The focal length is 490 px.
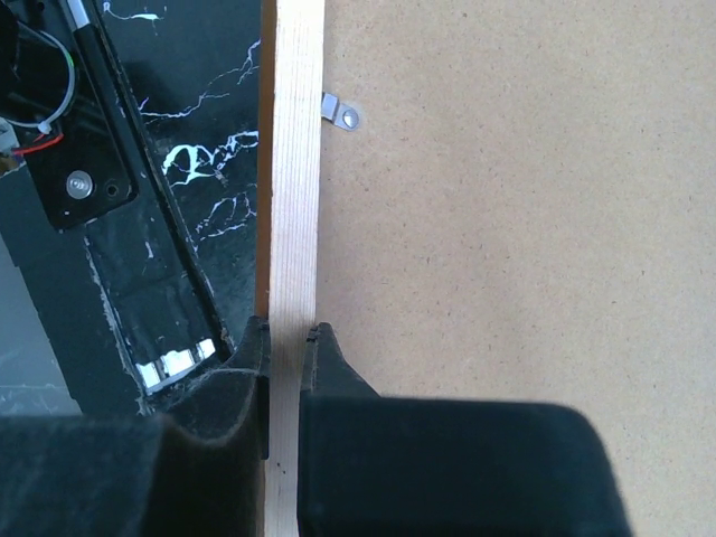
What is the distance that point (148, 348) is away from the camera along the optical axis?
0.332 meters

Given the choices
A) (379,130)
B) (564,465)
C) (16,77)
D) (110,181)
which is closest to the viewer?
(564,465)

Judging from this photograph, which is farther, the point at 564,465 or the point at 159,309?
the point at 159,309

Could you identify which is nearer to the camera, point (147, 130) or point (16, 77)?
point (16, 77)

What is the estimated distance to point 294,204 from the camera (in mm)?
140

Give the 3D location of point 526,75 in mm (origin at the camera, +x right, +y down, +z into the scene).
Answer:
(65, -75, 193)

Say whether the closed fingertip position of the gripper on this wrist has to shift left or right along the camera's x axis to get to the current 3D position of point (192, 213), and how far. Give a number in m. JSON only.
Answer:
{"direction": "left", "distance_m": 0.093}

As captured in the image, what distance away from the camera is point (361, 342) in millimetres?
183

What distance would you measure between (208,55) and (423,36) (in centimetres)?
19.8

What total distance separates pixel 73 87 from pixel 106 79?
23 millimetres

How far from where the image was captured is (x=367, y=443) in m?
0.032

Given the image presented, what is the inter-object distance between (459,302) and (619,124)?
4.07 inches

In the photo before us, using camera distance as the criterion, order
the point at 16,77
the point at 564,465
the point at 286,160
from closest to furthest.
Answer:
the point at 564,465, the point at 286,160, the point at 16,77

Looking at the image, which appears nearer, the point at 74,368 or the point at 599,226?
the point at 599,226

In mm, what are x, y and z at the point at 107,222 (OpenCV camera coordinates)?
(-178, -33, 332)

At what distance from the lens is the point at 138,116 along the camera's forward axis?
0.325 metres

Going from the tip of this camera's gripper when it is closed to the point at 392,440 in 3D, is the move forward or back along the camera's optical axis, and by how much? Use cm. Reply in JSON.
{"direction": "back", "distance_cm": 11.6}

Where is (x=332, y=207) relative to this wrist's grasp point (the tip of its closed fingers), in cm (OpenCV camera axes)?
(1.1, -4.1, 2.4)

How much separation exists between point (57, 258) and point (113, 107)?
0.115 metres

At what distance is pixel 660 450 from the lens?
0.248m

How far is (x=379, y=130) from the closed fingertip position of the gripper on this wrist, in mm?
78

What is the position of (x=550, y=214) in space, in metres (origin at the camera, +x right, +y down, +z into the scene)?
(0.078, -0.022, 0.204)

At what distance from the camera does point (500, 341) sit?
205 mm

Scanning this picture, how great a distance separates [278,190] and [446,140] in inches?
3.01

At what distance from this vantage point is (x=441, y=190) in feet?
0.609

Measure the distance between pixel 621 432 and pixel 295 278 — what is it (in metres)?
0.187

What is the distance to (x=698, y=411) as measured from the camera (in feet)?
0.832
